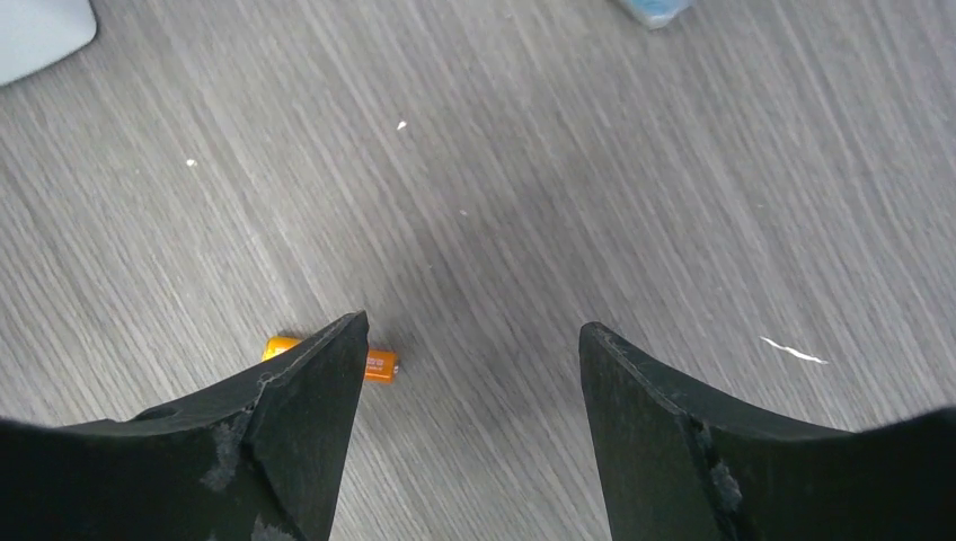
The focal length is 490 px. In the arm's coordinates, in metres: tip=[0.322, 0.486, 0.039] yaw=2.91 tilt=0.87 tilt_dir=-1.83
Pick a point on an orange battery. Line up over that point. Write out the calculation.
Orange battery: at (383, 360)
Going straight down, the gripper lands at: (470, 320)
Offset right in the image ~ -0.029 m
Offset up in the image ~ -0.013 m
Image right, in the arm's axes = (cos(yaw), sin(yaw)) = (cos(2.91), sin(2.91)) = (-0.973, 0.230)
Image up, in the arm's axes = (-sin(yaw), cos(yaw)) = (-0.230, -0.973)
Move = offset right * image right + offset up * image up = -0.029 * (-0.973, 0.230) + (-0.013) * (-0.230, -0.973) = (0.031, 0.006) m
New position = tip + move = (0.322, 0.486) + (0.031, 0.006) = (0.353, 0.492) m
Length of the move = sqrt(0.031**2 + 0.006**2) = 0.032 m
Lined up before the move (within 0.02 m)? 0.032 >= 0.02, so no
